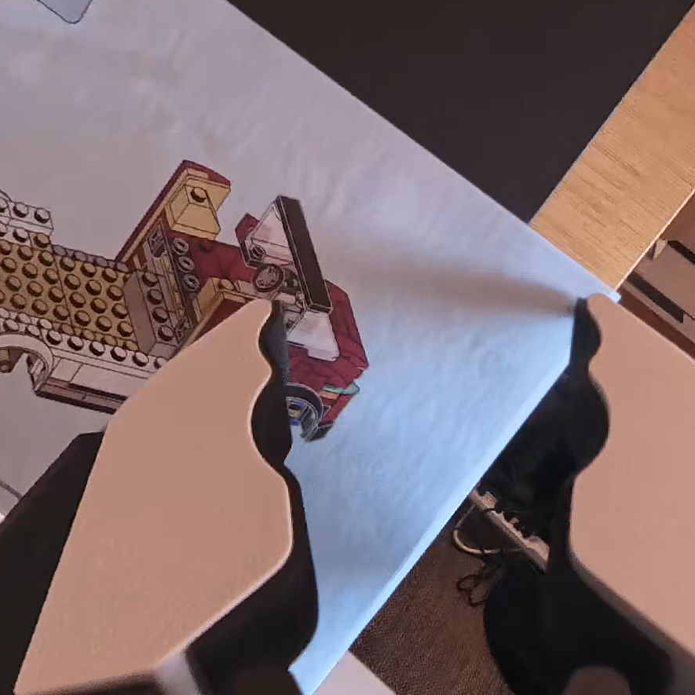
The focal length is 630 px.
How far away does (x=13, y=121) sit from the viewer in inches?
5.84

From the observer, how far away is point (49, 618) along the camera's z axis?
0.07m

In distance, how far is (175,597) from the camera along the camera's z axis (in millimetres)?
71

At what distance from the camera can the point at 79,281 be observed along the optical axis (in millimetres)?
154

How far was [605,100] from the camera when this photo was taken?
0.444ft

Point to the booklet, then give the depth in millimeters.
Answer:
(87, 119), 146 millimeters

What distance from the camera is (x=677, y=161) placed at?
13.6 cm

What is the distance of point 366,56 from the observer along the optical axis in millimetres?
141

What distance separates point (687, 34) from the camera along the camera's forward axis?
0.13m
